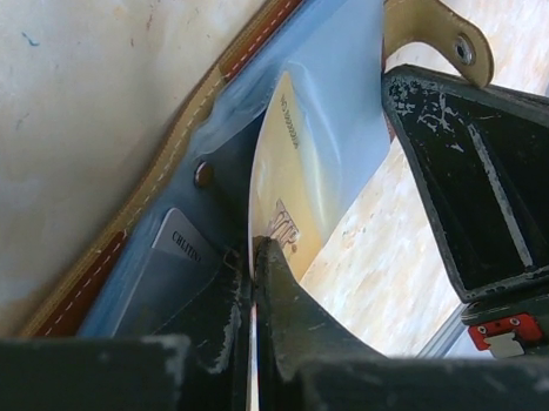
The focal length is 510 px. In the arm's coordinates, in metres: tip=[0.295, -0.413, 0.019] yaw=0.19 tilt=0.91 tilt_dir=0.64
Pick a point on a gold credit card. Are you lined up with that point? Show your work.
Gold credit card: at (281, 211)
Spot straight below the gripper: (232, 239)
Offset right in the picture ~ 0.013 m
Offset up in the picture ~ 0.007 m
Picture right, in the arm's axes = (cos(yaw), sin(yaw)) = (cos(0.19), sin(0.19)) = (0.982, 0.189)
Picture up, in the arm's axes = (-sin(yaw), cos(yaw)) = (-0.189, 0.982)
Move = offset right * picture right + offset up * picture up = 0.013 * (0.982, 0.189) + 0.007 * (-0.189, 0.982) = (0.011, 0.009) m
Goal = tip + move = (0.295, -0.413) + (0.011, 0.009) = (0.306, -0.404) m
Length of the move = sqrt(0.011**2 + 0.009**2) = 0.014 m
Lined up (within 0.02 m)? 0.014 < 0.02, so yes
